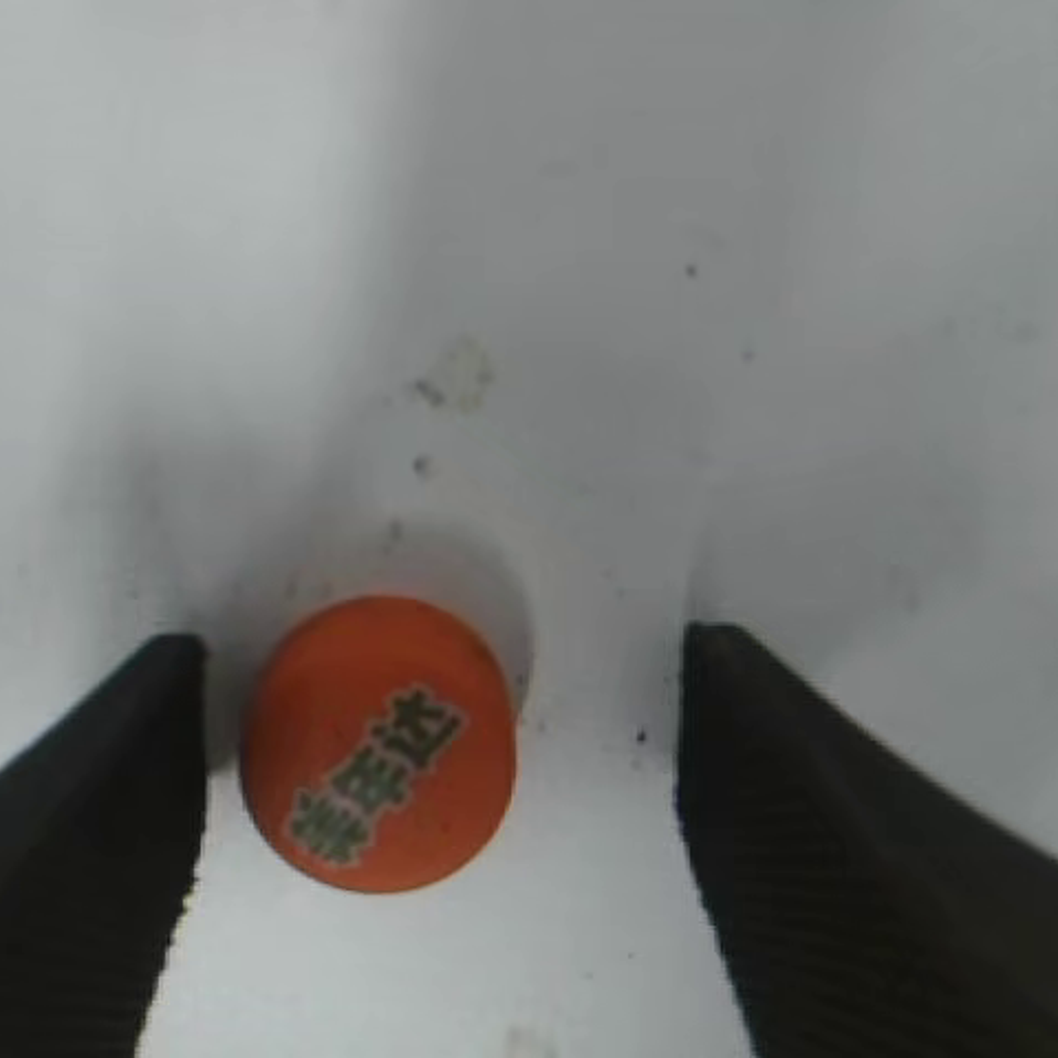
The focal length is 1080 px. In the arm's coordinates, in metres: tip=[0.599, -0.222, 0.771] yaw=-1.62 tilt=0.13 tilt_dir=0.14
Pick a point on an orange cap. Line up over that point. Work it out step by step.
Orange cap: pixel (380, 741)
Going straight down, the gripper lands at: (447, 715)
Gap right in the picture ≈ -0.006 m
Gap up in the picture ≈ 0.007 m (as if seen from straight overhead; perspective puts the point's pixel below the landing spot)
Picture right, in the arm's axes = (cos(yaw), sin(yaw)) = (cos(-1.62), sin(-1.62)) = (-0.049, -0.999)
Picture up, in the arm's axes = (-sin(yaw), cos(yaw)) = (0.999, -0.049)
Move = gap right × picture right + gap up × picture up = -0.006 × (-0.049, -0.999) + 0.007 × (0.999, -0.049) = (0.007, 0.006) m
Target = tip + move = (0.599, -0.222) + (0.007, 0.006) = (0.606, -0.216) m
Distance to move = √(0.007² + 0.006²) = 0.009 m
Lined up before the move (within 0.02 m)? 0.009 < 0.02, so yes
